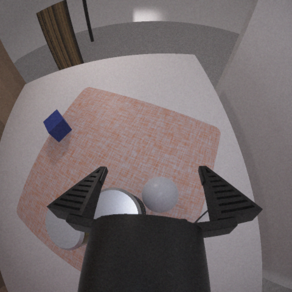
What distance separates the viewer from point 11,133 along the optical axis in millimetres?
369

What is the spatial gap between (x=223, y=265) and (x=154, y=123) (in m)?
0.38

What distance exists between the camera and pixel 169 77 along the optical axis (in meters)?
0.42

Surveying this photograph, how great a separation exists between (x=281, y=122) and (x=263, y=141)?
0.413 feet

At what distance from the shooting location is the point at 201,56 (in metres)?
1.98

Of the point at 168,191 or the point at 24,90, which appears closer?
the point at 168,191

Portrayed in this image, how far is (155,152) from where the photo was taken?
0.31m

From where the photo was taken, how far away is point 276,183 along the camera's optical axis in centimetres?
34.3

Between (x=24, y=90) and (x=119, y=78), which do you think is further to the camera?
(x=24, y=90)

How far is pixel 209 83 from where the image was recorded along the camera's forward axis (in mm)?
409

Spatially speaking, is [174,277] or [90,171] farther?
[90,171]

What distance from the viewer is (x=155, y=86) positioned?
1.327 ft

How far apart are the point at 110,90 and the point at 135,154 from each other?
22.6 centimetres

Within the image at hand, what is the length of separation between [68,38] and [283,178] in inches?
98.84

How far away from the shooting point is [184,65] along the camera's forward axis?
0.45 m

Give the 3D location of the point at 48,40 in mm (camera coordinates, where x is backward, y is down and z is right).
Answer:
(-1287, -1481, -1468)

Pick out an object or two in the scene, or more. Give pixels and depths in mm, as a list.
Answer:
- can [118,203]: 168 mm
- cube [57,126]: 302 mm
- ball [160,195]: 211 mm

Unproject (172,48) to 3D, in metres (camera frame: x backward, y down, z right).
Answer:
(-2.090, -1.774, 0.421)
